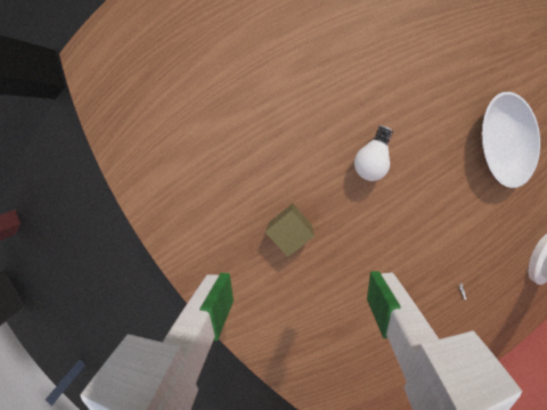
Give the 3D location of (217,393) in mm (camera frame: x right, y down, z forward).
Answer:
(-432, 1315, 1382)

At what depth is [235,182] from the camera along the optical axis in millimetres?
263

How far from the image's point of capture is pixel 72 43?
24.4 cm

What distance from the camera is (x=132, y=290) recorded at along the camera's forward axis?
123.9cm

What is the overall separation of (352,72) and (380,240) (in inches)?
7.36

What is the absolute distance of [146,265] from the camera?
118.4 centimetres

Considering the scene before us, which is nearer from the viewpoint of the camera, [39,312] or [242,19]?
[242,19]

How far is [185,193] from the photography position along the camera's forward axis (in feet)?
0.89

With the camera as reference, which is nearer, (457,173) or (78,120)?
(457,173)

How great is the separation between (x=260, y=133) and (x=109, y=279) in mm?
1492

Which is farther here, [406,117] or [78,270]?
[78,270]

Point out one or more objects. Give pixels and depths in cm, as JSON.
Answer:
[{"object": "cube", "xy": [290, 230], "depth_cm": 23.4}, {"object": "bulb", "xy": [374, 156], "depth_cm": 21.0}, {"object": "bowl", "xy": [511, 139], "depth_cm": 20.8}]

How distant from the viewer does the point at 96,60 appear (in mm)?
248

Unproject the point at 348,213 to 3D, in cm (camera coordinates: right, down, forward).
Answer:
(7.9, 0.9, 25.8)

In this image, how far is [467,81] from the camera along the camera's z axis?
0.676 feet

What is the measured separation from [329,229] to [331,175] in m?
0.06

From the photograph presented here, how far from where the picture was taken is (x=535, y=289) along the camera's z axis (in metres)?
0.25

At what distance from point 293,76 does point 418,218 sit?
0.21m
